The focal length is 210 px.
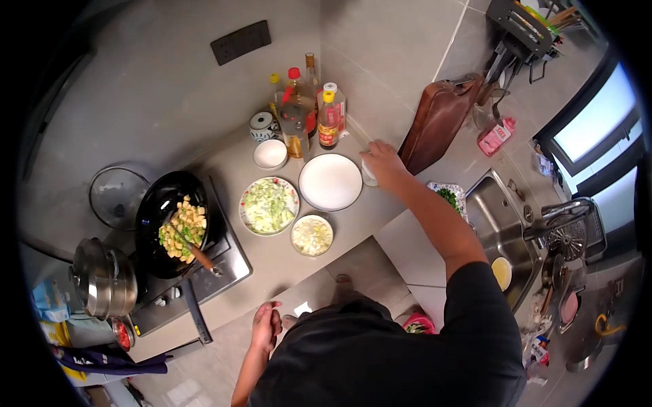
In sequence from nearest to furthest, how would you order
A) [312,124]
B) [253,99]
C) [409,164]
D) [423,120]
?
[423,120]
[409,164]
[312,124]
[253,99]

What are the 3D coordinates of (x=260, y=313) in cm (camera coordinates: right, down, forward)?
(-18.0, 26.3, 43.3)

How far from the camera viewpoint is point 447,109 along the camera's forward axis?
40.5 cm

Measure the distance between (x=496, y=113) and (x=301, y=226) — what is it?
30.48 inches

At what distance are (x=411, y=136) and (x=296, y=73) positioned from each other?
0.360 meters

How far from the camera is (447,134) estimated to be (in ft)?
1.825

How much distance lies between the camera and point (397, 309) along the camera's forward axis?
4.892ft

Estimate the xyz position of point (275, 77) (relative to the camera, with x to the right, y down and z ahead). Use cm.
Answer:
(-18.7, -40.6, 55.1)

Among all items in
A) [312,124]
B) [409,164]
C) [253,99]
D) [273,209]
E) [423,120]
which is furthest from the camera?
[253,99]

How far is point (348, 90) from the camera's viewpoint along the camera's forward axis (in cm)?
63.3

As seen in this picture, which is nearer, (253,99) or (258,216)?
(258,216)

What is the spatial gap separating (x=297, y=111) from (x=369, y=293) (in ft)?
5.129

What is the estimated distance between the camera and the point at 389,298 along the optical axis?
1.551 meters

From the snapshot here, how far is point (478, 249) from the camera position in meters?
0.312

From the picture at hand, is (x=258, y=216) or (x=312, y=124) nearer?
(x=258, y=216)

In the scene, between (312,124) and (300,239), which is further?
(312,124)

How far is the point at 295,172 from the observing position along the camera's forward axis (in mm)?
767

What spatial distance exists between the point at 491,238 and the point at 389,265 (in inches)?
30.18

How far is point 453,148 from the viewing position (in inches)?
97.94

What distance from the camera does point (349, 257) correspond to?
1604 mm

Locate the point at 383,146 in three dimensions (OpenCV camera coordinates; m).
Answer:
(0.132, -0.157, 0.531)

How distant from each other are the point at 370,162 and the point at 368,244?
42.13 inches

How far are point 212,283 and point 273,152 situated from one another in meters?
0.479
